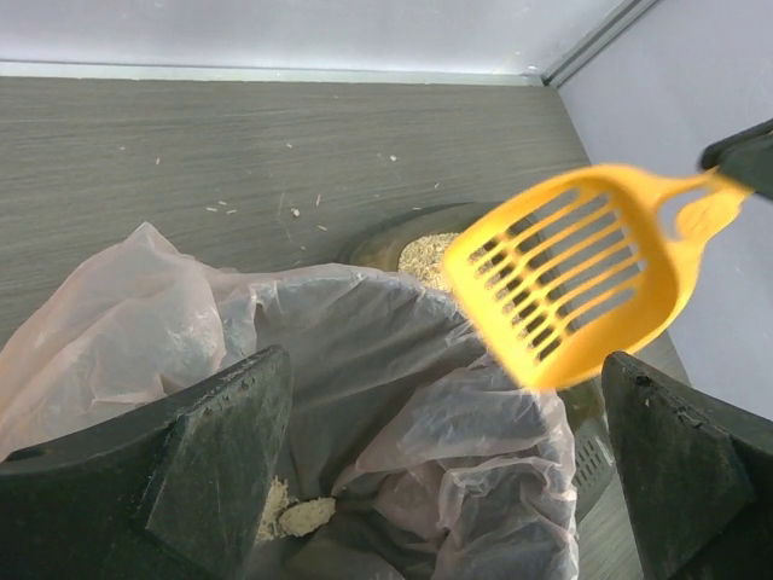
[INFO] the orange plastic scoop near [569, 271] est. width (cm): 9.8
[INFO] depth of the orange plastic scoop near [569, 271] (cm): 28.8
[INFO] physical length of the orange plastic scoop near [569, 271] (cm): 14.5
